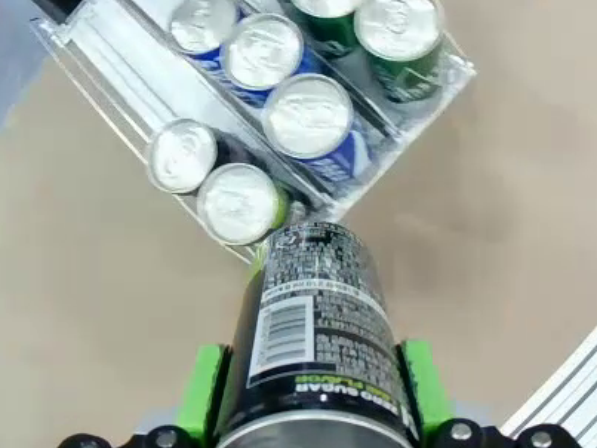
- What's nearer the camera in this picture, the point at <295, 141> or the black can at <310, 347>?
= black can at <310, 347>
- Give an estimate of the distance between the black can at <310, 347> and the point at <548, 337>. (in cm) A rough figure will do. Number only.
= 34
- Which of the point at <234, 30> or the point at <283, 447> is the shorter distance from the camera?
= point at <283, 447>
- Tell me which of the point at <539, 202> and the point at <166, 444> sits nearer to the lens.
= point at <166, 444>
